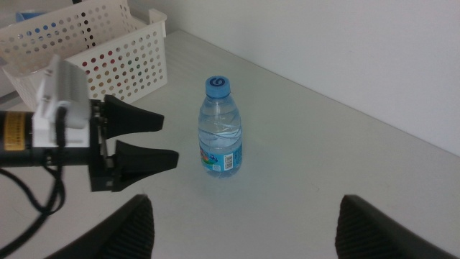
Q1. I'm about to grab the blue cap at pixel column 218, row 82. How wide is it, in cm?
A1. 3 centimeters

